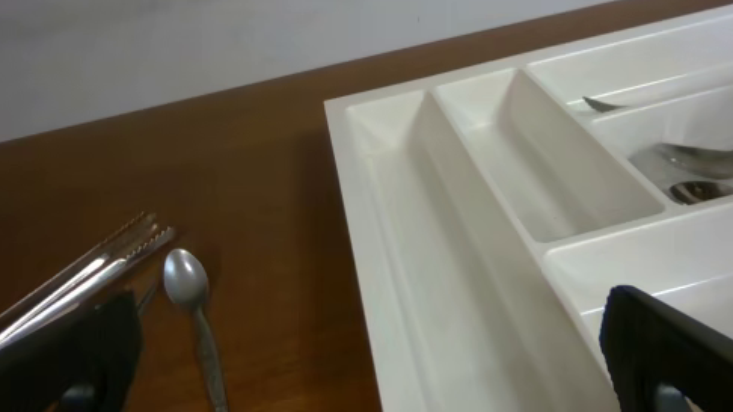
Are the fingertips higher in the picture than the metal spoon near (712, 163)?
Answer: no
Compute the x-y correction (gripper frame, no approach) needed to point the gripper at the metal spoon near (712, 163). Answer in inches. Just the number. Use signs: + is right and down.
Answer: (9.6, 3.8)
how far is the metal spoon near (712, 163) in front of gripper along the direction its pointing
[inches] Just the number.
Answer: 9.3
